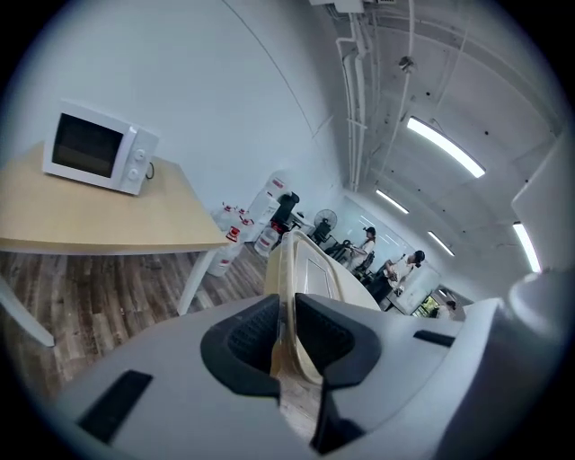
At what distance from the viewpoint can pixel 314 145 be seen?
244.5cm

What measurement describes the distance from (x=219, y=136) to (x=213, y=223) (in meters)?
1.15

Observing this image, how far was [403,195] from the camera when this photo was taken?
13.653 feet

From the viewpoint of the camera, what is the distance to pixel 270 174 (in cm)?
215.8

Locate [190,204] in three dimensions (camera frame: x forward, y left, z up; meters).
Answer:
(0.656, 0.531, 0.128)

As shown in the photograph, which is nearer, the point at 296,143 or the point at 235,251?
the point at 235,251

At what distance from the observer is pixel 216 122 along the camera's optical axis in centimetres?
109.1

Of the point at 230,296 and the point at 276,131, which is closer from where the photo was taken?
the point at 230,296

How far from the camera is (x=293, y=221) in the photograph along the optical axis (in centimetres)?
317.0

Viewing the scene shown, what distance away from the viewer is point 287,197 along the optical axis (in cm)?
284.7

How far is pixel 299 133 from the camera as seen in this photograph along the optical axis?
198.8 centimetres

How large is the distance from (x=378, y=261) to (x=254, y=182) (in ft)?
17.20

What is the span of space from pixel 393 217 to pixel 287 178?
4.85m

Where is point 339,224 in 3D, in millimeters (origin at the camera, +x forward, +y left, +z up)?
(5313, -2084, 145)

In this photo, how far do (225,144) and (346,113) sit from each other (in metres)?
2.72

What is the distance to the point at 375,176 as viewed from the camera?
4642mm

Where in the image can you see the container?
(310, 270)
